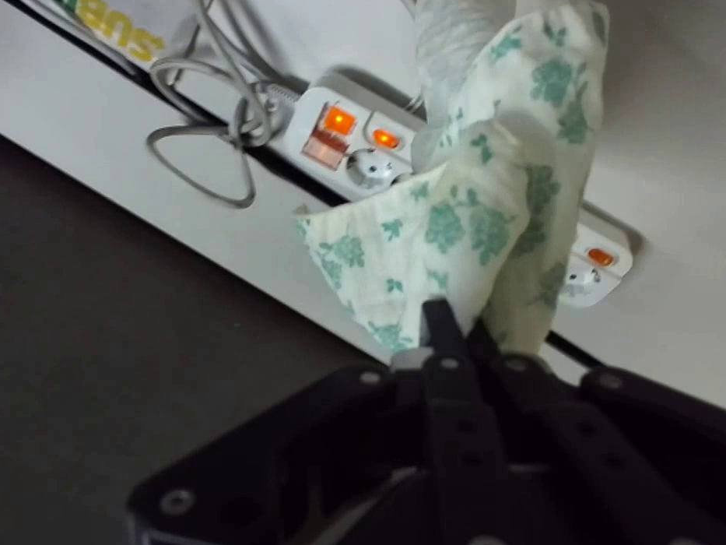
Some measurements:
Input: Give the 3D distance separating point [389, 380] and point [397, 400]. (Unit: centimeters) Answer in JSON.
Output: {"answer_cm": 0.5}
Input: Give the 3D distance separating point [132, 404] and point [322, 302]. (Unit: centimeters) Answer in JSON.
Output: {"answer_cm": 23.0}
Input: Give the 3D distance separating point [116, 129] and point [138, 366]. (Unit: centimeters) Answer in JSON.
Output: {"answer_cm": 24.2}
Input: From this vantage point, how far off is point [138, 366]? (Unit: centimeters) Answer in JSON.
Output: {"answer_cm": 56.4}
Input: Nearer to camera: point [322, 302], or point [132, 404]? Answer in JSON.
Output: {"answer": "point [132, 404]"}
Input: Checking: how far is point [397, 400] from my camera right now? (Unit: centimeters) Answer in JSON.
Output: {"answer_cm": 12.2}
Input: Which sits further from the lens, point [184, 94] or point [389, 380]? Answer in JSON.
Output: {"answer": "point [184, 94]"}
